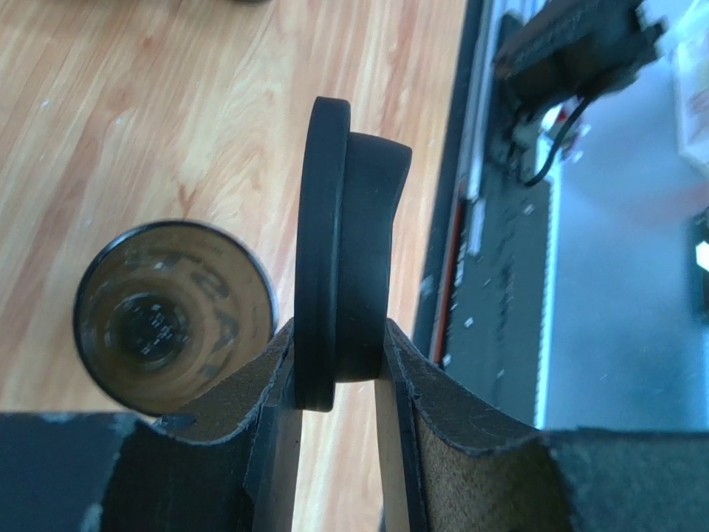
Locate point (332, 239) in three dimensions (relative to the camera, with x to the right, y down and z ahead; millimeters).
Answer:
(-5, -6, 106)

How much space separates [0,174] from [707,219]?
0.880 metres

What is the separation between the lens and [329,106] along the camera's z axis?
0.116 metres

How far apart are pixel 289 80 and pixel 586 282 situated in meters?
0.387

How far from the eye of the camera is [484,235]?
0.465 meters

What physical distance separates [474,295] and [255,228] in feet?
0.708

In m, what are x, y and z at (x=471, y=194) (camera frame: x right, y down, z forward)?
(0.113, -0.069, 0.467)

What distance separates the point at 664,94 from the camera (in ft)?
2.468

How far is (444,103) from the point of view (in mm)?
474

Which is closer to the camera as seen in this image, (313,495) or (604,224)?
(313,495)

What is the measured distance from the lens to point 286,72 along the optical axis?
1.244 feet

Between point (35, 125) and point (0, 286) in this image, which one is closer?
point (0, 286)

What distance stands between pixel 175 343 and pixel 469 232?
0.290 metres

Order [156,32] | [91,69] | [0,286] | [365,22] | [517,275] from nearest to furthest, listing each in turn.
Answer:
[0,286], [91,69], [156,32], [365,22], [517,275]

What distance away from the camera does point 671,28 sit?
0.387m

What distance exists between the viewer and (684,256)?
27.04 inches

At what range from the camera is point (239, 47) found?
35.9 cm

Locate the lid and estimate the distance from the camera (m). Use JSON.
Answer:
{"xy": [352, 222], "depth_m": 0.113}
